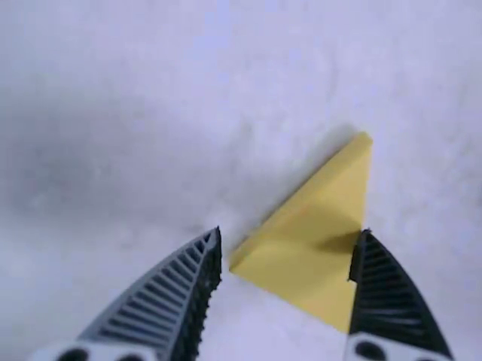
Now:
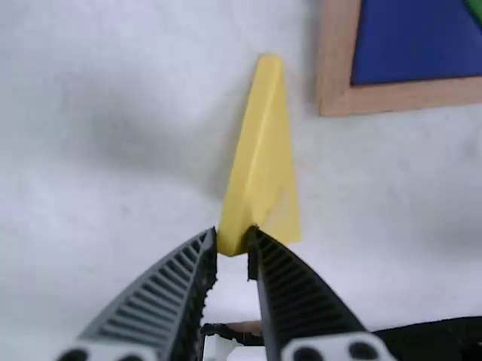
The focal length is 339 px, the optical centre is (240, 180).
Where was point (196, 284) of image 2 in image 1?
on the gripper
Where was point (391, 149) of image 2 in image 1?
out of view
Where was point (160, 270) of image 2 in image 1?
on the gripper
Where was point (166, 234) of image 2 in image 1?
[284, 305]
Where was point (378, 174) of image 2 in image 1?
out of view
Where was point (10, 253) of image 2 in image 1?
[93, 310]
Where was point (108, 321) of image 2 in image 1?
on the gripper
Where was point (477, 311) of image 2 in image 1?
out of view
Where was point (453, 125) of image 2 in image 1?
out of view
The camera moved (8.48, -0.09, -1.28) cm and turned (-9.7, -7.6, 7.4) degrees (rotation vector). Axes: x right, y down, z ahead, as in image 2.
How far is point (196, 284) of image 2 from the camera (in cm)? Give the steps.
Match in image 1: it moves with the camera, so can't triangulate
Depth by eye ≈ 9.8 cm
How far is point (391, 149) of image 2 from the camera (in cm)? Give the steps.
Match in image 1: out of view, so can't triangulate
Depth by eye ≈ 13.7 cm
